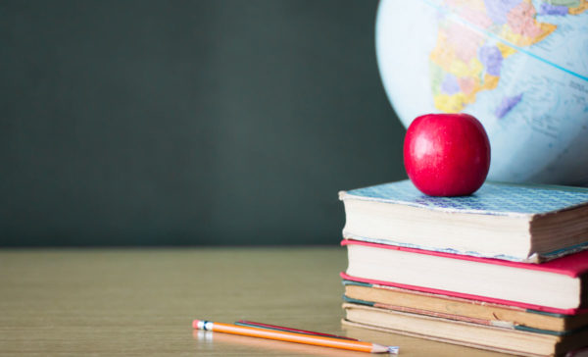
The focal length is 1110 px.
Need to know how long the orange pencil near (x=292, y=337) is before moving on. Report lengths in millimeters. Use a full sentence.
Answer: Based on the photo, the length of the orange pencil near (x=292, y=337) is estimated at 169 mm.
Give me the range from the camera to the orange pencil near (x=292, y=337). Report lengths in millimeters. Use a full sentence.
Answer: The distance from the camera to the orange pencil near (x=292, y=337) is 911 mm.
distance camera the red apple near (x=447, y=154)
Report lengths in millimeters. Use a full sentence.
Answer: In camera coordinates, the red apple near (x=447, y=154) has a depth of 926 mm.
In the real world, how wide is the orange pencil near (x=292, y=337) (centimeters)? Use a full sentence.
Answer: For the orange pencil near (x=292, y=337), the width is 0.6 cm.
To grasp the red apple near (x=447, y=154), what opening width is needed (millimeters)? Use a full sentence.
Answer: Measured across, the red apple near (x=447, y=154) comes to 74 mm.
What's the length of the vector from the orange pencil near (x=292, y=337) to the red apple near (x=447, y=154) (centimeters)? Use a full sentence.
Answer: In the real scene, the orange pencil near (x=292, y=337) and the red apple near (x=447, y=154) are separated by 20.0 cm, point to point.
